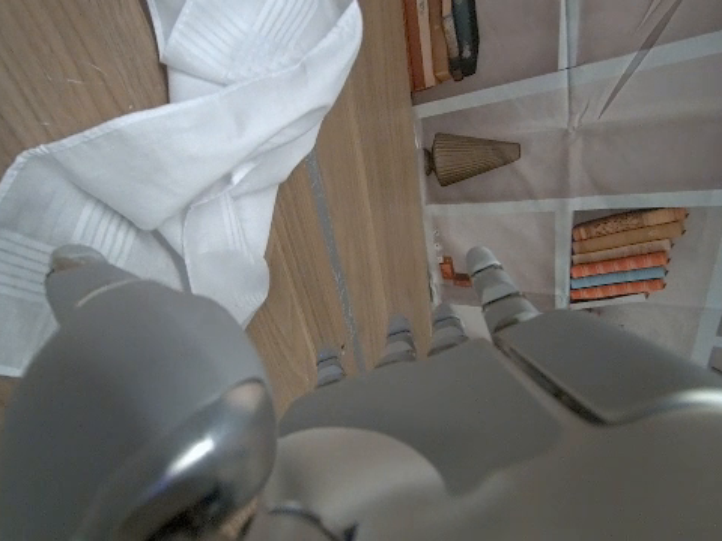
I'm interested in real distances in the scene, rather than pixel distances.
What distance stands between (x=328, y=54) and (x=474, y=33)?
1.162ft

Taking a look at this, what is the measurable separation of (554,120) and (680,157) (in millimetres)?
130

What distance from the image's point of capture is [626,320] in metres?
0.567

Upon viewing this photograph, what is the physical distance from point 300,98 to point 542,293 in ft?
1.790

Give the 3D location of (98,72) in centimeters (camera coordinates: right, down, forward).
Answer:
(-15.0, -10.4, 17.2)

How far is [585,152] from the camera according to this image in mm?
472

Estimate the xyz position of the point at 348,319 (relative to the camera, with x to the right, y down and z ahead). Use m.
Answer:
(-0.020, 0.059, 0.435)

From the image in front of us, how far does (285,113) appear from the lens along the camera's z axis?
0.571 ft

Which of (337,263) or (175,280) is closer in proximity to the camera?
(175,280)

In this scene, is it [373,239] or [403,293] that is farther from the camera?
[403,293]

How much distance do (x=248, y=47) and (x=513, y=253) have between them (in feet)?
1.655

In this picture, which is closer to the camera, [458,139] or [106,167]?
[106,167]

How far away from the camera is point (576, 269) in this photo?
558 mm

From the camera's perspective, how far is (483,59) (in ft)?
1.523

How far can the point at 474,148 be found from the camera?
52.3 cm

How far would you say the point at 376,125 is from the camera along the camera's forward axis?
1.481ft

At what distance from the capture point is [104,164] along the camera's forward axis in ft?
0.477

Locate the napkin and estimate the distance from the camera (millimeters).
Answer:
(185, 166), 156 millimeters
